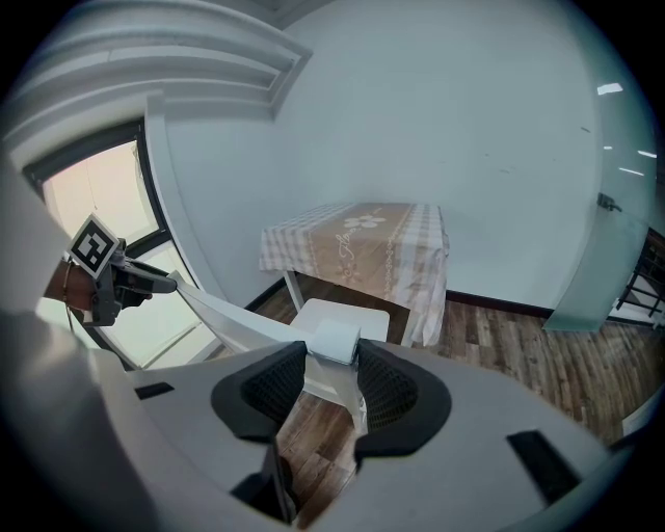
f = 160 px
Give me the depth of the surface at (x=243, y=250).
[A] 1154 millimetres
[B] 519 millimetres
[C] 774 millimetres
A
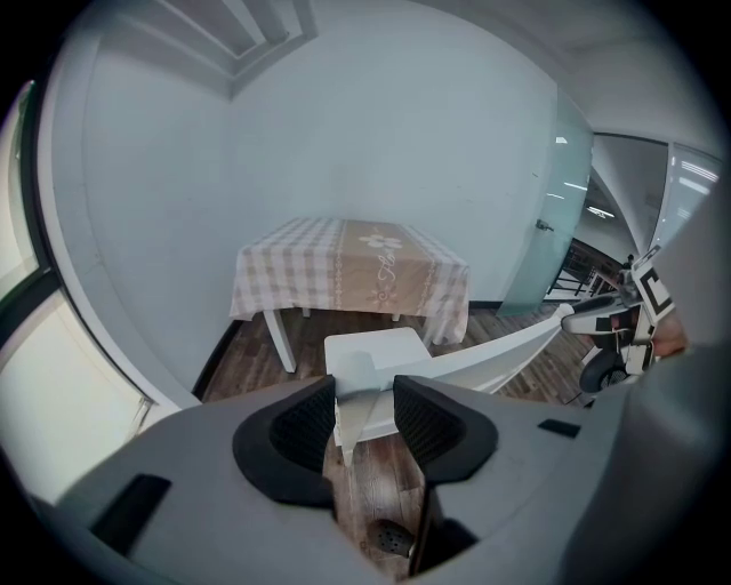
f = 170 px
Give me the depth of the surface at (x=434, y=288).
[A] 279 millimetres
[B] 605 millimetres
B
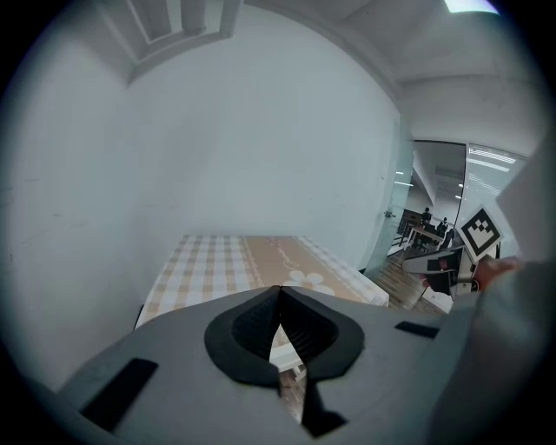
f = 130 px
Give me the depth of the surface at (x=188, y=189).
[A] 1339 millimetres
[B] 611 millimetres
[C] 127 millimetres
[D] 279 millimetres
B
